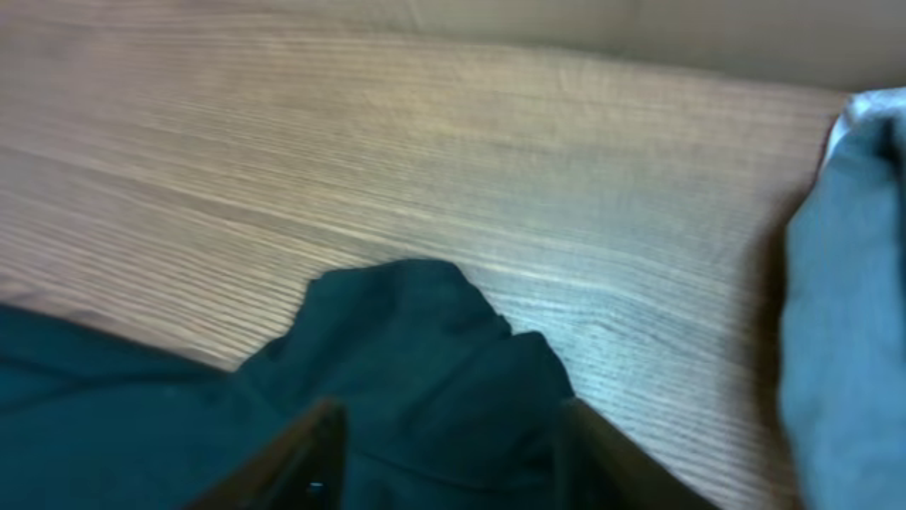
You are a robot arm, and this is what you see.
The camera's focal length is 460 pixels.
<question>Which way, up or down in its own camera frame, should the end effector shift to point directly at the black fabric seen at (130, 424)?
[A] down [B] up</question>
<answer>A</answer>
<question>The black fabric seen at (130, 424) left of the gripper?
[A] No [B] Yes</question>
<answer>B</answer>
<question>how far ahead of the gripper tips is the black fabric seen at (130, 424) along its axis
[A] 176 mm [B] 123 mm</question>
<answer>B</answer>
